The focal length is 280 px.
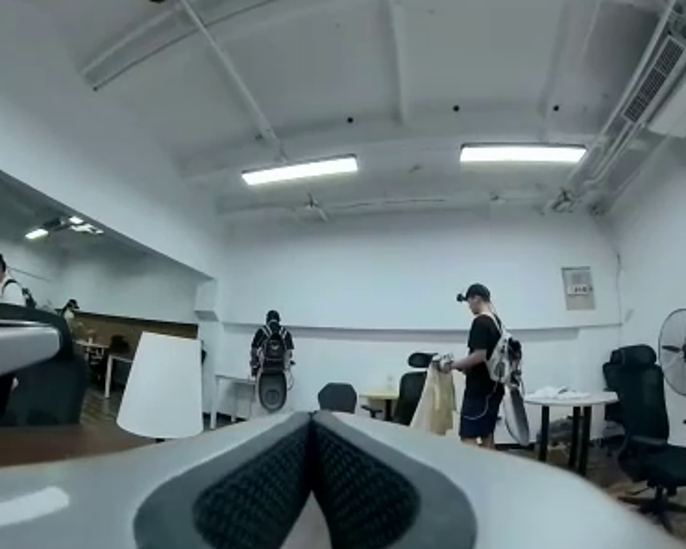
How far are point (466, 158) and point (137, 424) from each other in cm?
282.1

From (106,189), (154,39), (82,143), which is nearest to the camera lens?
(154,39)

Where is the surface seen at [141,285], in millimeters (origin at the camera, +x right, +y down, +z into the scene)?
(-3782, 216, 4483)

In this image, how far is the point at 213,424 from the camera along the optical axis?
3.279 m

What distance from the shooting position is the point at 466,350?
11.325ft

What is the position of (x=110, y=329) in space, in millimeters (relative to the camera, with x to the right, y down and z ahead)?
(-4663, 1144, 4473)

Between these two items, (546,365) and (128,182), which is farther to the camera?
(546,365)

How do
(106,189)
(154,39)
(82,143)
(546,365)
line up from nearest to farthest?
(154,39)
(82,143)
(106,189)
(546,365)

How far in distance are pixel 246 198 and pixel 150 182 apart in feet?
4.778

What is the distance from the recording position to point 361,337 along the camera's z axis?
3.754m

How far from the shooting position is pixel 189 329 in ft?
13.586

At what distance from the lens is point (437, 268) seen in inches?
145.43

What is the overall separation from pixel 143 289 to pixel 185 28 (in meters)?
4.430

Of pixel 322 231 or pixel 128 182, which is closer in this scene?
pixel 128 182

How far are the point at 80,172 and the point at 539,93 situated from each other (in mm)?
4560

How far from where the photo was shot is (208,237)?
390.1cm

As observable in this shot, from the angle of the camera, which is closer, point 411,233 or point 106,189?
point 106,189

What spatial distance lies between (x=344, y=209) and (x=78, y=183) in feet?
10.700

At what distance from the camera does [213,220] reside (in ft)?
13.153

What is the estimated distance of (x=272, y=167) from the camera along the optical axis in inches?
103.95

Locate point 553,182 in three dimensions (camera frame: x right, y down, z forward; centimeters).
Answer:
(276.4, -118.3, 314.6)

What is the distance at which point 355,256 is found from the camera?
3.945 metres

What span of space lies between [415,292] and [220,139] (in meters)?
3.138
